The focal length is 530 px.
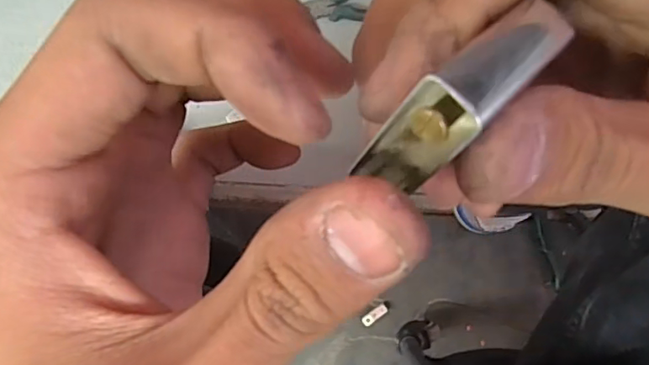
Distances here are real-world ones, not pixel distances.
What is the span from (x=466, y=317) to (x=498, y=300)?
0.047 metres

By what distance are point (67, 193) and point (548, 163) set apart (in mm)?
85

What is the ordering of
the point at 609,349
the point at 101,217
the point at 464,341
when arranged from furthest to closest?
the point at 464,341, the point at 609,349, the point at 101,217

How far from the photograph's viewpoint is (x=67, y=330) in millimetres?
92

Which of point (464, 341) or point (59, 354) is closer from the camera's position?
point (59, 354)

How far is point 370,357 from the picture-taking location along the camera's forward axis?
700 mm

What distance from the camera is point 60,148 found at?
0.297 ft

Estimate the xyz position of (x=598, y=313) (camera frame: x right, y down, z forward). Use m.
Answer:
(0.147, 0.070, 0.282)

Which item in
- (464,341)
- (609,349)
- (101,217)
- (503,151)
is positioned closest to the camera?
(503,151)

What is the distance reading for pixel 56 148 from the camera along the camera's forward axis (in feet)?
0.296

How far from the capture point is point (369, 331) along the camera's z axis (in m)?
0.697

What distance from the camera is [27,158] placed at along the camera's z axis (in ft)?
0.292

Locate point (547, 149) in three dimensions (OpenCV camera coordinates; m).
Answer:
(0.039, -0.006, 0.091)

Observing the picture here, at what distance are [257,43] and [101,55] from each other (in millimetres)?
27

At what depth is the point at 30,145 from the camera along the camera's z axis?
89 mm

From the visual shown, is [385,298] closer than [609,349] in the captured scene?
No

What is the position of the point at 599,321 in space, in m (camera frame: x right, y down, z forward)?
(0.148, 0.075, 0.283)

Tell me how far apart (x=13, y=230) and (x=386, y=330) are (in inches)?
25.51

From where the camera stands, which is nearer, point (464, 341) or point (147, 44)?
point (147, 44)

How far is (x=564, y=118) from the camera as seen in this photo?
0.301 feet

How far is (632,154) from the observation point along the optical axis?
0.094m
